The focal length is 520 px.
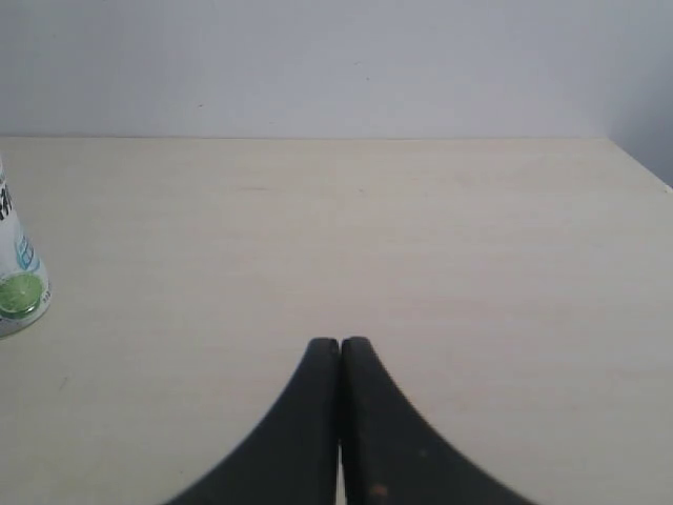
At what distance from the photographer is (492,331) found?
392 mm

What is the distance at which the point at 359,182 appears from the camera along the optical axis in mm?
586

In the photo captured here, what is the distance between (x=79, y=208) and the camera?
50.3cm

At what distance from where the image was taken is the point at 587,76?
683 millimetres

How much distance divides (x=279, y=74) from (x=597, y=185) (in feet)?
1.32

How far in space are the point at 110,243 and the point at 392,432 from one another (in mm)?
434

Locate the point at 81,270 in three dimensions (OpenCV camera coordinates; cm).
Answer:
(-20.8, 3.2, 42.8)

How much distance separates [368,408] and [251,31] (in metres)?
0.60

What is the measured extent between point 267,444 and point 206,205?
467mm

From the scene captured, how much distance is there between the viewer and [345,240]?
1.592 ft

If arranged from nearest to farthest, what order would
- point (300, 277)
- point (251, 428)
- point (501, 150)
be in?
1. point (251, 428)
2. point (300, 277)
3. point (501, 150)

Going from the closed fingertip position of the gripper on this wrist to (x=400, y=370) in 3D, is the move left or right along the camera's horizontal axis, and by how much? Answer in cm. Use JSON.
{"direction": "right", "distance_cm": 4.3}

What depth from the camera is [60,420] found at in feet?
1.02

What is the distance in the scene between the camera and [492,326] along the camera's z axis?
39.7 centimetres

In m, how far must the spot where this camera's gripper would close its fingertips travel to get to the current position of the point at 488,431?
0.24

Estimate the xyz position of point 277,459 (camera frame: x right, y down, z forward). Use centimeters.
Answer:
(-0.8, 3.1, 7.1)

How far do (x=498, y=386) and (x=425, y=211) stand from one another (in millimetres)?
226

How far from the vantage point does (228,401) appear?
328 mm

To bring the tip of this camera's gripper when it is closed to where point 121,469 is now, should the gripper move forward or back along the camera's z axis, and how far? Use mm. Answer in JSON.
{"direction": "forward", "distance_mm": 168}

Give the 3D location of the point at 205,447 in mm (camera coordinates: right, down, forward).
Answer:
(-75, 125, 301)

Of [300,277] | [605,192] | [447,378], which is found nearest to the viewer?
[447,378]

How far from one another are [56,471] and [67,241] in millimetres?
228

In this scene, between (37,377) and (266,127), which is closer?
(37,377)

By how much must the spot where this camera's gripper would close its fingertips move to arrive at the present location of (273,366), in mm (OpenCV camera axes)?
(-43, 58, 233)

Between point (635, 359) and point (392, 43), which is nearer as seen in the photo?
point (635, 359)

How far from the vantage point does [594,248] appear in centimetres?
49.4

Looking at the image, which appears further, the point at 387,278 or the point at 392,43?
the point at 392,43
